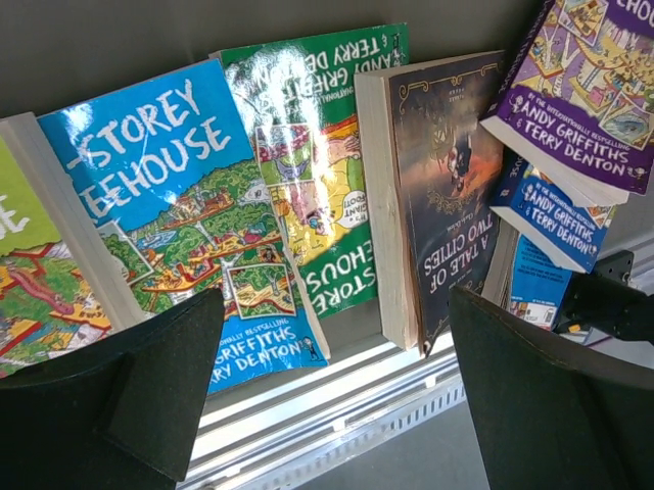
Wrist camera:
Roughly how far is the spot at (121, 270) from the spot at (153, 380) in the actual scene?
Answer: Somewhere around 15.9 cm.
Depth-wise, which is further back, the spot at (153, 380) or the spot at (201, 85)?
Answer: The spot at (201, 85) lies farther out.
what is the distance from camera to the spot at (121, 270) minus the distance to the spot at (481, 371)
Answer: The spot at (121, 270) is 11.8 cm farther back.
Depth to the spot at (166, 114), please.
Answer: Maybe 20.3 cm.
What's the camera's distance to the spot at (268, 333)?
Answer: Somewhere near 26.6 cm.
